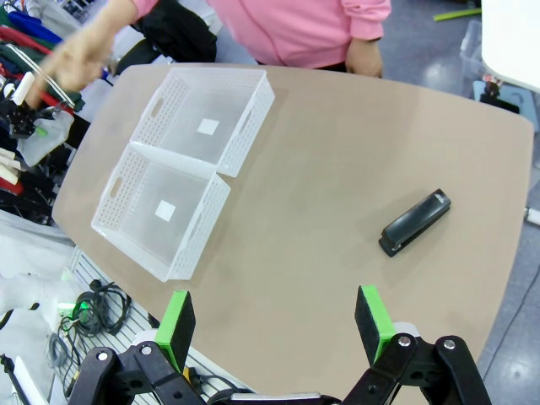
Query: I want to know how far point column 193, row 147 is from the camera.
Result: Around 657 millimetres
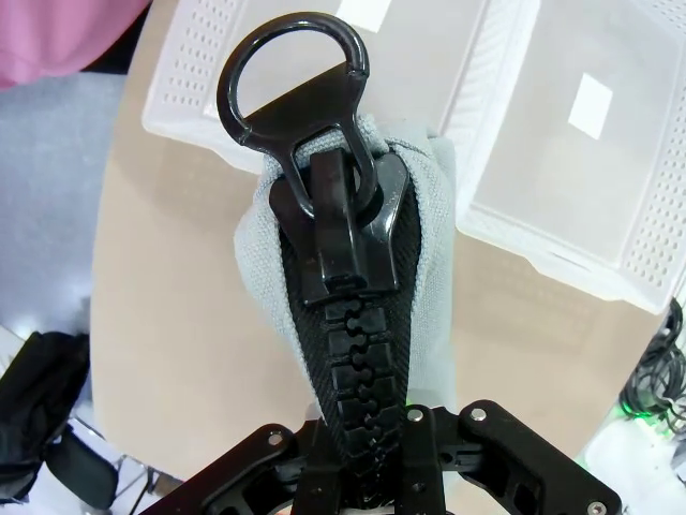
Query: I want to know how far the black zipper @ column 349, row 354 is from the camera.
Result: Around 86 millimetres
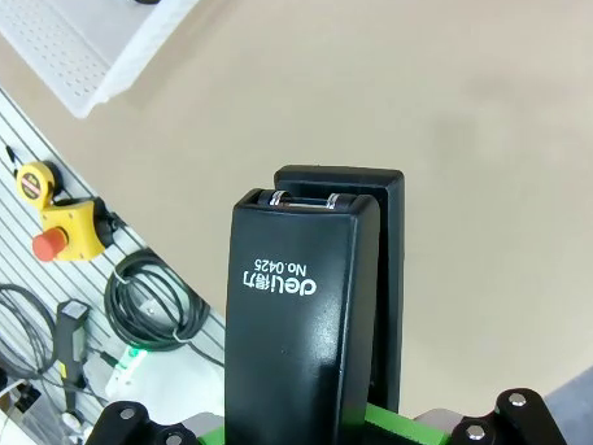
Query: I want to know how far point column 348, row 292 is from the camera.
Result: Around 85 millimetres
